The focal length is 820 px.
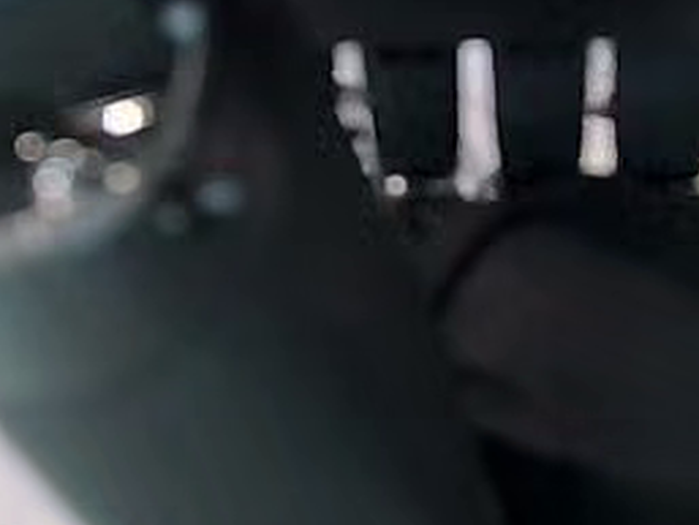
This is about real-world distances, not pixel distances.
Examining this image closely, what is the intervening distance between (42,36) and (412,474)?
0.038 m

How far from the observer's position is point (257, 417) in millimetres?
55

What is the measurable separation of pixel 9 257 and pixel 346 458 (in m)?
0.024

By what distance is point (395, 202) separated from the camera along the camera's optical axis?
112mm

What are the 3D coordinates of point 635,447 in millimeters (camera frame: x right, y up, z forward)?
(28, -18, 78)

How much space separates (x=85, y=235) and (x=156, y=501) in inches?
0.81

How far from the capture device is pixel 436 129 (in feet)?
0.404

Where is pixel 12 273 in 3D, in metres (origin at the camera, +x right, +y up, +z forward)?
(-0.018, 0.000, 0.049)

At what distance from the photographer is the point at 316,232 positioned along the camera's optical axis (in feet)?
0.174

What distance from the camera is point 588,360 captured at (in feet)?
0.277

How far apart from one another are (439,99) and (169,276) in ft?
0.255

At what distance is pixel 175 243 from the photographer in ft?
0.158

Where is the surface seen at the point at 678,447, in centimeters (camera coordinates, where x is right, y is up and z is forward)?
(3.2, -1.8, 7.7)

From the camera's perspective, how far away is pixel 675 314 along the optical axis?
8.4 centimetres

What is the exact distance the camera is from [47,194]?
2.03 inches

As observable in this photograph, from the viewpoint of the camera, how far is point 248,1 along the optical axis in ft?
0.178
